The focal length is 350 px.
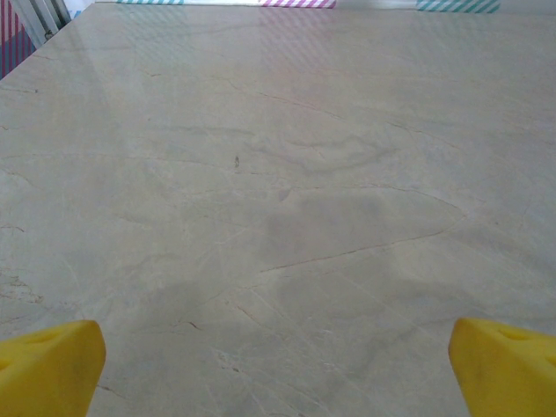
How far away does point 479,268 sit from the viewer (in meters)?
0.173

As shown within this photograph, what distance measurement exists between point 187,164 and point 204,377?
0.434 feet

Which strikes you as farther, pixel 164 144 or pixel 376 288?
pixel 164 144

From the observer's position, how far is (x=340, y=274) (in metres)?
0.171

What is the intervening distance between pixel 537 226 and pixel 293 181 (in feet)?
0.452

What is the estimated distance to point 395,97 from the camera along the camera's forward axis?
10.70 inches

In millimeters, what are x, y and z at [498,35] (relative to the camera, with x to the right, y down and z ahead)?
(217, -171, 340)

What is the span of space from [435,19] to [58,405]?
1.433ft

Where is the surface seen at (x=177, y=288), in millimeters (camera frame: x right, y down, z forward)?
(-49, 39, 167)

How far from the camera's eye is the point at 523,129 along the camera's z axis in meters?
0.244

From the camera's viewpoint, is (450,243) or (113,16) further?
(113,16)

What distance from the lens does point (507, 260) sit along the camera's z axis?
0.577ft

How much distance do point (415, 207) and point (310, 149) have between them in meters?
0.077

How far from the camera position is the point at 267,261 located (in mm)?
176

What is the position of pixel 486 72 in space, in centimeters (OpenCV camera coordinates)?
(17.9, -11.6, 29.5)

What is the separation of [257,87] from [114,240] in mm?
168

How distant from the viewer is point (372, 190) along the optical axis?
0.208m

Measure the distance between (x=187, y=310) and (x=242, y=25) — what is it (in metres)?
0.315

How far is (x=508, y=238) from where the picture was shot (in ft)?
0.605

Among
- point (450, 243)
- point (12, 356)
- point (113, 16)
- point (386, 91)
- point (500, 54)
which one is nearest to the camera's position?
point (12, 356)

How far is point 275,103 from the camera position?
0.879ft

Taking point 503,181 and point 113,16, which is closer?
point 503,181

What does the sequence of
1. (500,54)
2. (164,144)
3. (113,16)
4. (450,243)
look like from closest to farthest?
(450,243) < (164,144) < (500,54) < (113,16)
